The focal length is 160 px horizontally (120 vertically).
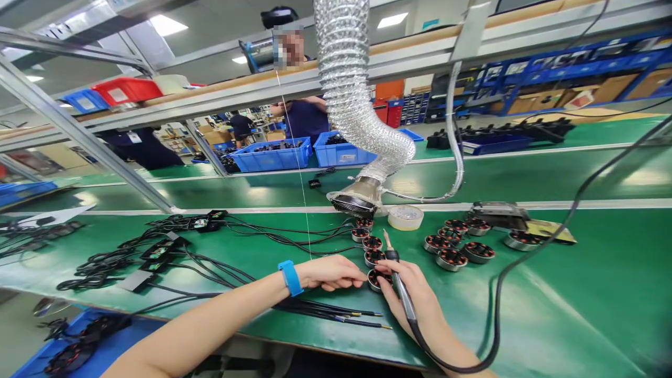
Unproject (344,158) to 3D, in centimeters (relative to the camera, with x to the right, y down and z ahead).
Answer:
(4.2, -21.9, 92.0)

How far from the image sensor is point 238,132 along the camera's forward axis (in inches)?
133.52

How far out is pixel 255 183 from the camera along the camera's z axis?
3.602 ft

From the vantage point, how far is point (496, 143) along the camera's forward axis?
91.2cm

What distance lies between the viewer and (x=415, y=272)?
296 millimetres

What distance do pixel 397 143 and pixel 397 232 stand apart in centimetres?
32.6

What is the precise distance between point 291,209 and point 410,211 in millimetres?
384

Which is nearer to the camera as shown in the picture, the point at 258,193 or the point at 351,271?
the point at 351,271

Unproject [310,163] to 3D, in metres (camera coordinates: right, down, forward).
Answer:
(-0.183, -0.242, 1.155)

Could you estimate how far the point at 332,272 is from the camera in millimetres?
301

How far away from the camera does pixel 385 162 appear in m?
0.510

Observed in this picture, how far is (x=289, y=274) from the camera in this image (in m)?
0.282

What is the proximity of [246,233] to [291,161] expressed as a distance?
60.5 cm

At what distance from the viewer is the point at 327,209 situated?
1.868ft

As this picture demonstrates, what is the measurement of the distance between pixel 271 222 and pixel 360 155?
0.643 m

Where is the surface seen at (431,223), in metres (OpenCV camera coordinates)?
(0.280, 0.138, 0.552)

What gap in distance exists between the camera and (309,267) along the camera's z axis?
0.968ft

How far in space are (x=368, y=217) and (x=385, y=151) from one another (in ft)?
0.799

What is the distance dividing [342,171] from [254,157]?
0.573 meters
